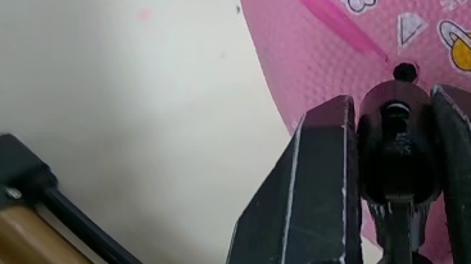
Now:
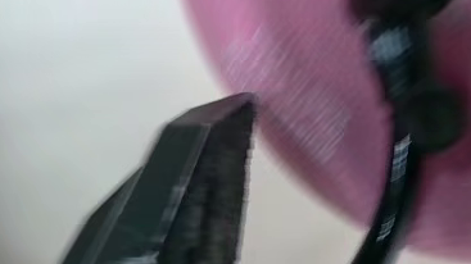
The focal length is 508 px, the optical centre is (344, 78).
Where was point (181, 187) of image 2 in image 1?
on the gripper
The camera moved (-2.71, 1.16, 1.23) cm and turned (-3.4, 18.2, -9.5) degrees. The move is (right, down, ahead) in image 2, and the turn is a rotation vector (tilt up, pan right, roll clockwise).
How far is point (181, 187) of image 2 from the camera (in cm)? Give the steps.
Match in image 1: it moves with the camera, so can't triangulate
Depth by eye ≈ 6.6 cm
